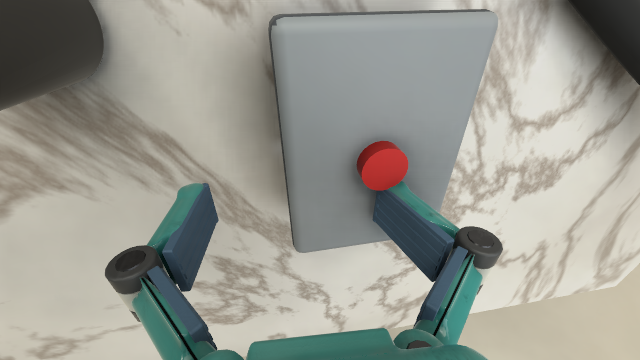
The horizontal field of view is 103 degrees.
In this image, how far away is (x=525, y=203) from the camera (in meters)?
0.236

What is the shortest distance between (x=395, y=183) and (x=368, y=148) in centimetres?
2.2

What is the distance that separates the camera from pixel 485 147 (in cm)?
19.2

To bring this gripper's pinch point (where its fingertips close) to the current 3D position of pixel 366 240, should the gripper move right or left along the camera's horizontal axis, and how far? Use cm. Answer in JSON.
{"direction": "right", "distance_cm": 3.6}

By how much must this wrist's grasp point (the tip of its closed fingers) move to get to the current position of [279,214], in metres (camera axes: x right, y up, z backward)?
(-0.023, -0.017, -0.057)

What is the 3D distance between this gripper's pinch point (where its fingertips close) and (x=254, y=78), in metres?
0.070

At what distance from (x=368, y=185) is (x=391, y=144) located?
0.021 meters

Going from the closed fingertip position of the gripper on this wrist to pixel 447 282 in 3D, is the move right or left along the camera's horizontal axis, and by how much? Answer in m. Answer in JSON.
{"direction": "right", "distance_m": 0.048}

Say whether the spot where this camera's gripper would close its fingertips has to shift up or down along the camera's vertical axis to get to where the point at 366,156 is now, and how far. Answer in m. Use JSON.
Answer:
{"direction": "up", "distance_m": 0.019}

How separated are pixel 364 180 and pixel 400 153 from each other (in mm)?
20

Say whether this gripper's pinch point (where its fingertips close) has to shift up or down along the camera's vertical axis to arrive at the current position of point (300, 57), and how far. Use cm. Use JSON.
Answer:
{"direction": "up", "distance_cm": 5.3}

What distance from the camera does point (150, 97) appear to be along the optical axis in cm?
13.5

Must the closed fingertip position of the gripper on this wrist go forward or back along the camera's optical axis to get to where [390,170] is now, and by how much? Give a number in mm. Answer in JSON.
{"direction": "back", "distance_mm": 21}

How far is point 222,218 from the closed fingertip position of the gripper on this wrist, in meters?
0.083

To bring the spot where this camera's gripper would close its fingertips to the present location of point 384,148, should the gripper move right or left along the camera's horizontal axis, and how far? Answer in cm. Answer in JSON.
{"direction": "right", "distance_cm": 3.6}

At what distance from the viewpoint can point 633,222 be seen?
0.287 meters

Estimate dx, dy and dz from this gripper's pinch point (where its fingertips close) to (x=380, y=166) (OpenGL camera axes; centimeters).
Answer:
(3.5, 1.5, 2.3)

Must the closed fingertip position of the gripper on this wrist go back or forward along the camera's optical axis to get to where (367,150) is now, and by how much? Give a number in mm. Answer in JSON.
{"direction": "back", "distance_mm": 22}

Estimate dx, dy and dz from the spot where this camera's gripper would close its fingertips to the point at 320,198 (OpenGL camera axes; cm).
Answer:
(0.8, 0.0, 0.8)

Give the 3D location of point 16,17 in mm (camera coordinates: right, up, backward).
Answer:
(-90, 48, -75)
